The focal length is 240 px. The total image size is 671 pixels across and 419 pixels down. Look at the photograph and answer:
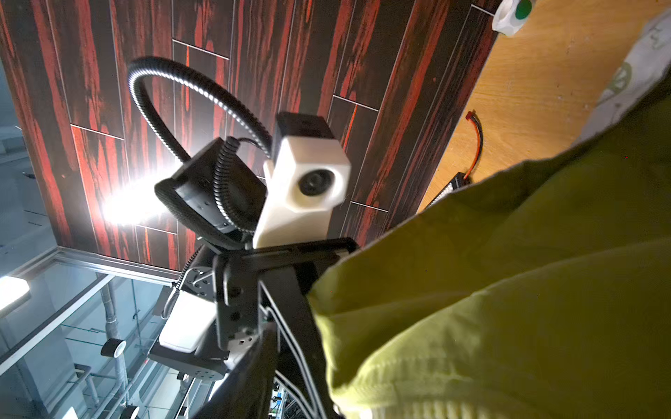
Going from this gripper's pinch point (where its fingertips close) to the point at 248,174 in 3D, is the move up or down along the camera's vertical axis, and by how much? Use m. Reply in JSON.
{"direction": "up", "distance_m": 0.077}

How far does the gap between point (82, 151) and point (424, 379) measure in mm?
843

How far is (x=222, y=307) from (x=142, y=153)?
24.55 inches

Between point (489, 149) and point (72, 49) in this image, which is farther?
point (72, 49)

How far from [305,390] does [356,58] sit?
55.1 centimetres

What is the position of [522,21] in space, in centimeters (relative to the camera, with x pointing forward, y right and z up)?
(37.1, 28.5, 27.7)

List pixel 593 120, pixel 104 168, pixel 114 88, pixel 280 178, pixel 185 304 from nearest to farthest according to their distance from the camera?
pixel 280 178
pixel 593 120
pixel 185 304
pixel 114 88
pixel 104 168

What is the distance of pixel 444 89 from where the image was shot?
537 mm

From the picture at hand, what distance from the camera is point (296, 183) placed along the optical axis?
0.116 m

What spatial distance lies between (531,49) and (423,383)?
465 millimetres

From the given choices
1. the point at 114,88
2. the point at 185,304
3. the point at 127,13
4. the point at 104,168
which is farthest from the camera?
the point at 104,168

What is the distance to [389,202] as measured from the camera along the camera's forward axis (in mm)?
658

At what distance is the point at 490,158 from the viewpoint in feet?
1.234

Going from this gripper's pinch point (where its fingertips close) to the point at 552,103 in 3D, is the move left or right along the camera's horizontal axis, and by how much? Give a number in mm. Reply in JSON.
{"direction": "right", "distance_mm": 265}

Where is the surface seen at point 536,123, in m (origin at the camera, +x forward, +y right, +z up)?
(0.310, 0.257, 0.104)

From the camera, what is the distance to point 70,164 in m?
0.582

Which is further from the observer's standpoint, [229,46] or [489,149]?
[229,46]

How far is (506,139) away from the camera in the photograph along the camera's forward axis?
0.353m

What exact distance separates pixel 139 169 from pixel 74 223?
28.1 centimetres

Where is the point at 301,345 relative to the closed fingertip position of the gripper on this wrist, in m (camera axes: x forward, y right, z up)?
(0.009, -0.017, -0.007)

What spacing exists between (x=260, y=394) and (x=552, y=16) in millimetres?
508

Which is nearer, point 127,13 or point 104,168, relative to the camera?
point 127,13

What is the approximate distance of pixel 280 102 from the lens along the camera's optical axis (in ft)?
1.753

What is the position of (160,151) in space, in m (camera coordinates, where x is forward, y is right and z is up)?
(0.572, -0.445, 0.129)

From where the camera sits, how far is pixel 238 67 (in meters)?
0.501

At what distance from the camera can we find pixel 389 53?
503 mm

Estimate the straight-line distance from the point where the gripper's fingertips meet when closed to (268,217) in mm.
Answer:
76
